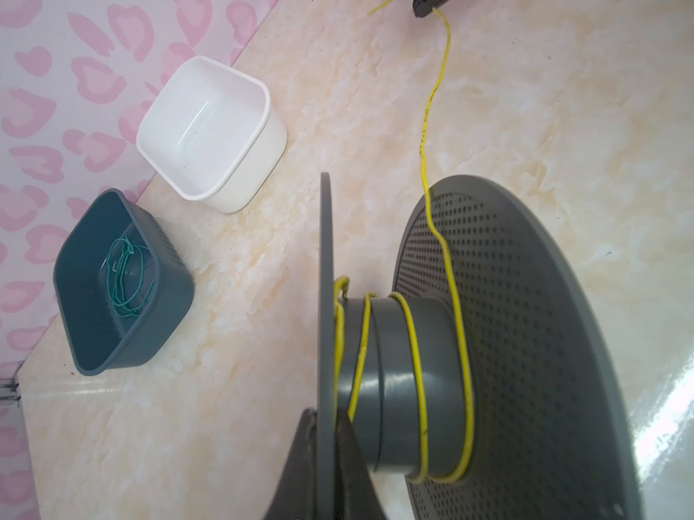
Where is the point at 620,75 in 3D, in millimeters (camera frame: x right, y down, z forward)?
(232, -148, 272)

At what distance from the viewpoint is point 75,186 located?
445 millimetres

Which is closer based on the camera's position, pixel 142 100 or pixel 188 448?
pixel 188 448

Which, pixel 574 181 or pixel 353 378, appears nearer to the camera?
pixel 353 378

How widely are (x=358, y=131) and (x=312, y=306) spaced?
0.204 m

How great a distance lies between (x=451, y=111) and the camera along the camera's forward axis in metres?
0.319

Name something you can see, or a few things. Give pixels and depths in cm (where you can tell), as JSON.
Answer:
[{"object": "grey reel", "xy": [395, 382], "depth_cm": 11.9}, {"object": "yellow wire", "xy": [426, 107]}]

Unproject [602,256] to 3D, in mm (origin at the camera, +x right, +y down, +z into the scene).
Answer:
(192, -3, 239)

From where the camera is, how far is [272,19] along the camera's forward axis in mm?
490

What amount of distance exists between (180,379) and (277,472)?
167 mm

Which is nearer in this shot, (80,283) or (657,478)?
(657,478)

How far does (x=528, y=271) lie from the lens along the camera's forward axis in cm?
9.3

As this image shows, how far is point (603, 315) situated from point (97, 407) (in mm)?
584

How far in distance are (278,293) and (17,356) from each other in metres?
0.596

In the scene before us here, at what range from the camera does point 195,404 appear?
1.078ft

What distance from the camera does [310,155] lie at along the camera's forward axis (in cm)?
37.2

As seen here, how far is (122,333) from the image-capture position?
0.397 m

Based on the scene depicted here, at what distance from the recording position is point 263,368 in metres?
0.311
